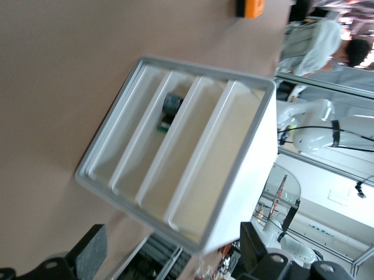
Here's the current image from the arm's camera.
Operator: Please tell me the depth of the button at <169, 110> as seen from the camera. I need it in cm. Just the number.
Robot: 45.5
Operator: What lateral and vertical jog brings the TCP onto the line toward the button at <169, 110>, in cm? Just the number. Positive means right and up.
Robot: -2.8, 10.0
